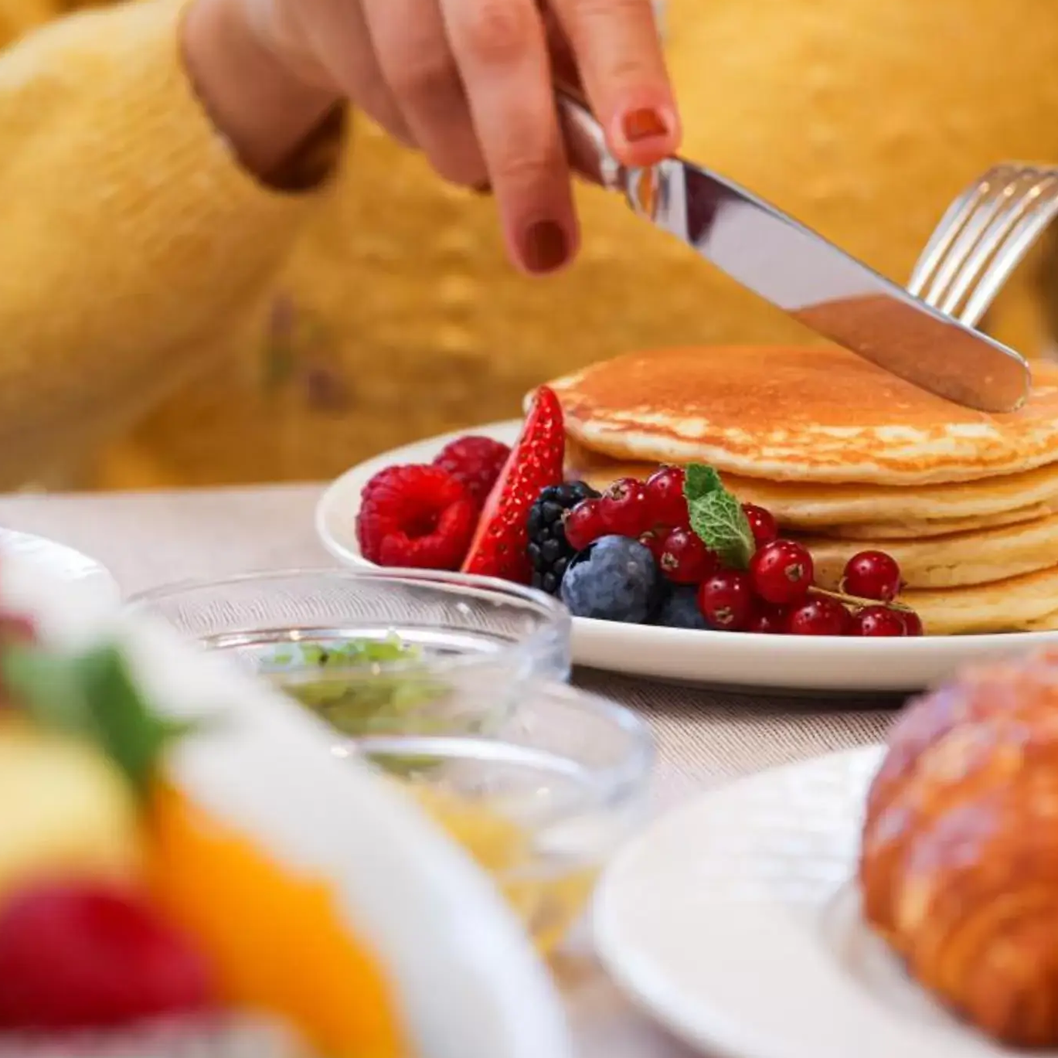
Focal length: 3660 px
**Question:** distance from camera to the point at (14, 848)? (Unit: mm) Digits only.
**Answer:** 421

**Question:** Guess how far the golden pancake located at (828, 417) is from the lens. (Unit: mm) Digits only.
**Answer:** 761

**Question:** From the camera's point of view, how much farther is the point at (1034, 971) than the point at (359, 1003)? (Unit: mm) Digits only.
**Answer:** 71

**Question:** Does the small glass bowl located at (379, 643) appear closer to the camera than the silver knife in this picture? (yes/no)
**Answer:** yes

**Question:** What's the distance from my viewpoint to the point at (171, 995)? (Unit: mm) Digits only.
**Answer:** 413

